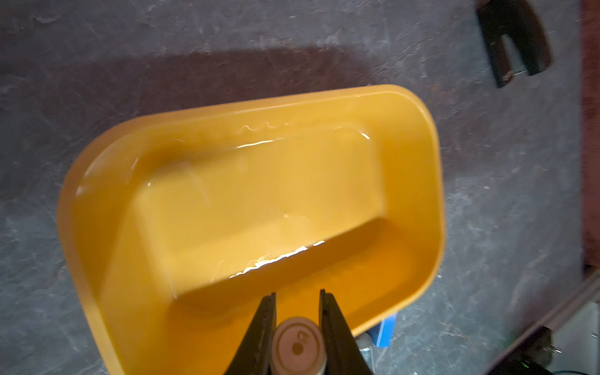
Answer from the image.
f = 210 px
camera depth of the spot at pixel (x=62, y=221):
10 centimetres
camera depth of the spot at pixel (x=197, y=304):
18 centimetres
camera depth of the spot at pixel (x=534, y=56):
25 centimetres
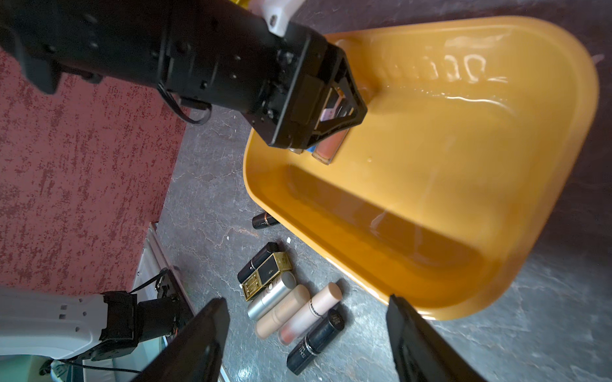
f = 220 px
camera depth of the spot at pixel (x=244, y=166):
26 centimetres
camera depth of the spot at pixel (x=446, y=330):
17 centimetres
camera depth of the spot at pixel (x=494, y=8):
18 centimetres
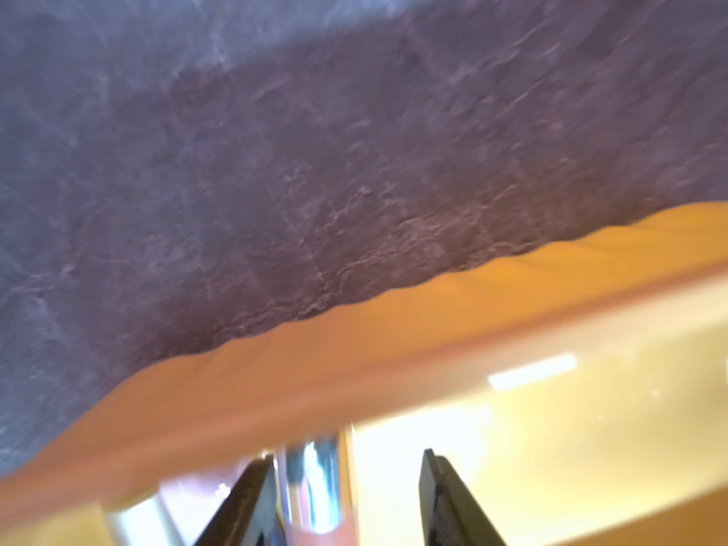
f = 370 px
camera depth of the spot at pixel (x=252, y=117):
10 centimetres
camera depth of the spot at pixel (x=309, y=120):
10 centimetres
camera depth of the spot at pixel (x=175, y=445):
5 centimetres
